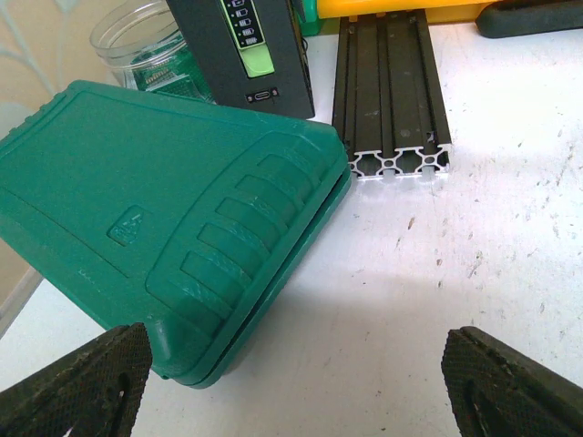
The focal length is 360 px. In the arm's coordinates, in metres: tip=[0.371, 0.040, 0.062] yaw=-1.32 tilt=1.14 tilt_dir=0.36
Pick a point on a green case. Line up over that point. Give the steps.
Green case: pixel (165, 228)
Where the gripper would land: (332, 393)
Error right in the image ~ -0.055 m
Error up in the image ~ 0.052 m
Image right, in the arm's axes = (cos(yaw), sin(yaw)) = (cos(-1.32), sin(-1.32)) = (0.248, -0.969)
Image up, in the arm's axes = (-sin(yaw), cos(yaw)) = (0.969, 0.248)
Move = error right * image right + error up * image up = -0.055 * (0.248, -0.969) + 0.052 * (0.969, 0.248) = (0.037, 0.066) m
New position = tip + move = (0.371, 0.040) + (0.037, 0.066) = (0.408, 0.106) m
Length of the move = sqrt(0.037**2 + 0.066**2) = 0.076 m
Lined up to begin with (within 0.02 m)? 0.076 >= 0.02, so no
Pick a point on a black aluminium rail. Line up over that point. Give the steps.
Black aluminium rail: pixel (387, 82)
Where the gripper would land: (332, 393)
Error right in the image ~ 0.047 m
Error up in the image ~ 0.162 m
Image right, in the arm's axes = (cos(yaw), sin(yaw)) = (cos(-1.32), sin(-1.32)) = (0.248, -0.969)
Image up, in the arm's axes = (-sin(yaw), cos(yaw)) = (0.969, 0.248)
Move = error right * image right + error up * image up = 0.047 * (0.248, -0.969) + 0.162 * (0.969, 0.248) = (0.169, -0.005) m
New position = tip + move = (0.371, 0.040) + (0.169, -0.005) = (0.540, 0.035) m
Length of the move = sqrt(0.169**2 + (-0.005)**2) = 0.169 m
Lined up to begin with (within 0.02 m)? 0.169 >= 0.02, so no
